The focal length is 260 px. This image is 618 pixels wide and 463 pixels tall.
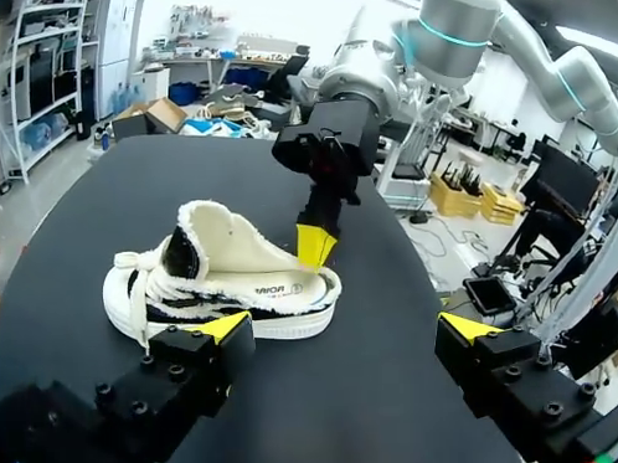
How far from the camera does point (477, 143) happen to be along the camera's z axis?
4.791m

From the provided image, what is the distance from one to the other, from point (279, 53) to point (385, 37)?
4.329 meters

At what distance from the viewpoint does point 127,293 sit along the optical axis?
204mm

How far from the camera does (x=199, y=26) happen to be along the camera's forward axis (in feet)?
10.320

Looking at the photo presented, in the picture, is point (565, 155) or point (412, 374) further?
point (565, 155)

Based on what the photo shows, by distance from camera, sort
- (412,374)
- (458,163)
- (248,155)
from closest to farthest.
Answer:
(412,374)
(248,155)
(458,163)

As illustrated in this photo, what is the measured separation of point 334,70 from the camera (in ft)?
0.844

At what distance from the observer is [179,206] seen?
0.397 meters

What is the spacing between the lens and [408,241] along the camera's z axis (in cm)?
43.0

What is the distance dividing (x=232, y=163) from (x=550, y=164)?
1611mm

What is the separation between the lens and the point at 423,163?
76.81 inches

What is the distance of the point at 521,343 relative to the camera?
0.181 feet

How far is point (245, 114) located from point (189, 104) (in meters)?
3.088

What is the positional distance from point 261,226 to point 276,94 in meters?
3.541

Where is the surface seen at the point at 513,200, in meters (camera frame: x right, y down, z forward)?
(2.148, -0.324, 2.157)

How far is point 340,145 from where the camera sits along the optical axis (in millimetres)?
235

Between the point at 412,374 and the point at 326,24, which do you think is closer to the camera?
the point at 412,374

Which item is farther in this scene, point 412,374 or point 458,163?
point 458,163

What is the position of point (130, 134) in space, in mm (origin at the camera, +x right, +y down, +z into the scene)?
(-936, -475, 1054)

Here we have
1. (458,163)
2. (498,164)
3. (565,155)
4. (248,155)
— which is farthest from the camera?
(498,164)

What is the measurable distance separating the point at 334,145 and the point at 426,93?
1.980m

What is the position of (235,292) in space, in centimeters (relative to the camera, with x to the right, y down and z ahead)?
(-5.5, 4.4, 18.4)

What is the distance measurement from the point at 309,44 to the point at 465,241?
385.8 centimetres
